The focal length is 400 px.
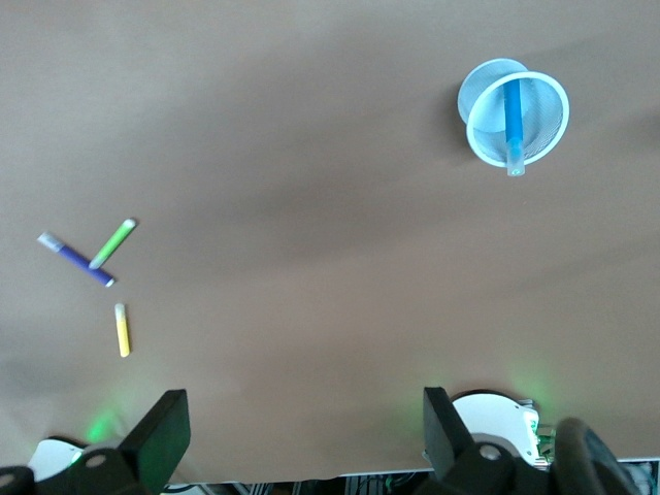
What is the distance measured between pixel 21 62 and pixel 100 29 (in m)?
0.129

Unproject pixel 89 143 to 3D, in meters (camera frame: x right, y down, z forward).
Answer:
(-0.343, -0.148, 0.557)

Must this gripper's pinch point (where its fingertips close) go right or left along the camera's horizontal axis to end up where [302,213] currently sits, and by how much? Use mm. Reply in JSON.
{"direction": "left", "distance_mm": 32}

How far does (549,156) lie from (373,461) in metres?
0.733

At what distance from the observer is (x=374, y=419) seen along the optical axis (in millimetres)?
800

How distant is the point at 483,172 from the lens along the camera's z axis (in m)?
0.499

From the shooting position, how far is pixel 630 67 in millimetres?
416

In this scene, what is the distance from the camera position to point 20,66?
51.1 cm

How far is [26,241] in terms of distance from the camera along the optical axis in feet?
2.212

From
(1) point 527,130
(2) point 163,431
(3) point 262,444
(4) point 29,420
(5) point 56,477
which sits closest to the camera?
(5) point 56,477

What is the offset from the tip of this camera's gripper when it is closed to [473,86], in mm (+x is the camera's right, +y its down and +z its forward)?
(163, -236, 265)

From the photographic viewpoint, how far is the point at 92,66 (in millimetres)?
497

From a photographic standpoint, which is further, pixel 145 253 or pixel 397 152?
pixel 145 253

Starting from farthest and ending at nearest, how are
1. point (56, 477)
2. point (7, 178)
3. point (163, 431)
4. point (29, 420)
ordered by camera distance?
point (29, 420) > point (7, 178) > point (163, 431) > point (56, 477)

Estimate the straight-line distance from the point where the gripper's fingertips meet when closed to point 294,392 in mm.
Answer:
668

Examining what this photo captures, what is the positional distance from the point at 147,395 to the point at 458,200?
0.773 metres

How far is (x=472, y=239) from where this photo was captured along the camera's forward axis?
1.813ft

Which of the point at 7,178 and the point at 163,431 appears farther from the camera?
the point at 7,178

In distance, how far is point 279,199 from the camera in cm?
56.1

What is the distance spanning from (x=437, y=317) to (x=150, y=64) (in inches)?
21.12

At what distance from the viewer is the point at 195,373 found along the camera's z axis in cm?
80.4

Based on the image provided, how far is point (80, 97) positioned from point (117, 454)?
1.830 feet

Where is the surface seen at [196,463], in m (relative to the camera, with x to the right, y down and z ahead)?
(-0.345, 0.545, 1.005)

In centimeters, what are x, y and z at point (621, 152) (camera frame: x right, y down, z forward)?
(33.9, -11.4, 46.3)

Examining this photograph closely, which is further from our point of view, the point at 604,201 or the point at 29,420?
the point at 29,420

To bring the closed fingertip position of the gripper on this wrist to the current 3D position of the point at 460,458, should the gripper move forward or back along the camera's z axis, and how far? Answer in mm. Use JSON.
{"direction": "back", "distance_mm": 60}

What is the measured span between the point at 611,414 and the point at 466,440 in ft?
2.542
